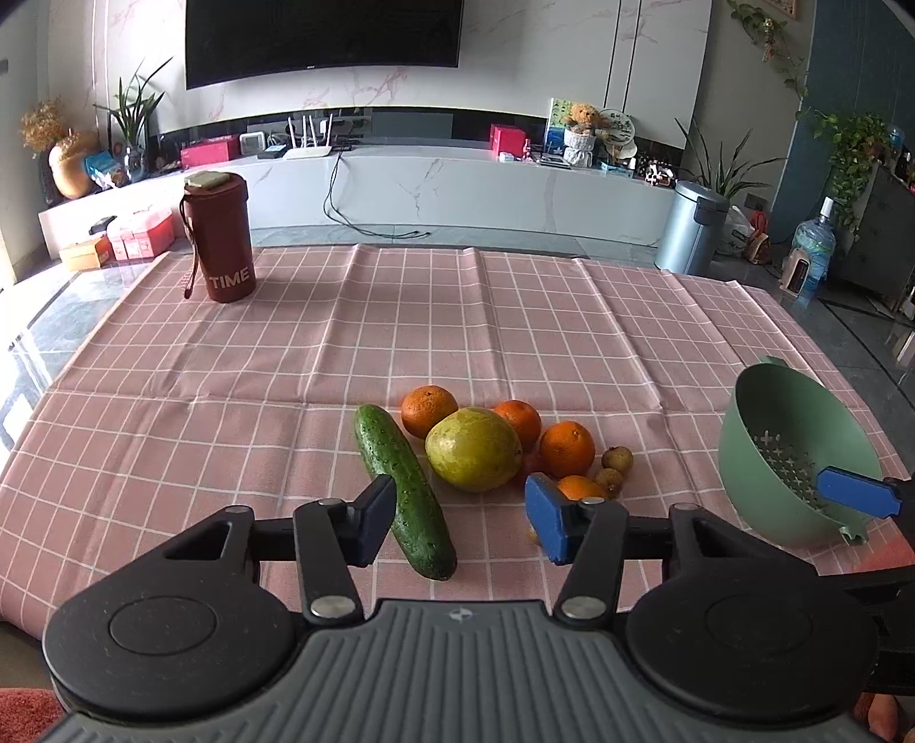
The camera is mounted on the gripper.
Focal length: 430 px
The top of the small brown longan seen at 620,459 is 0.9 inches above the table.
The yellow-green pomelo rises 2.4 inches from the table.
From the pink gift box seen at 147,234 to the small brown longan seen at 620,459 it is 75.4 inches.
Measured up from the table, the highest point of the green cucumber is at 1.4 inches.
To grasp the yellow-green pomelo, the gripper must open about 2.5 inches.
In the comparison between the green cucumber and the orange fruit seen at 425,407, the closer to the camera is the green cucumber.
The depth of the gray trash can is 55.5 inches.
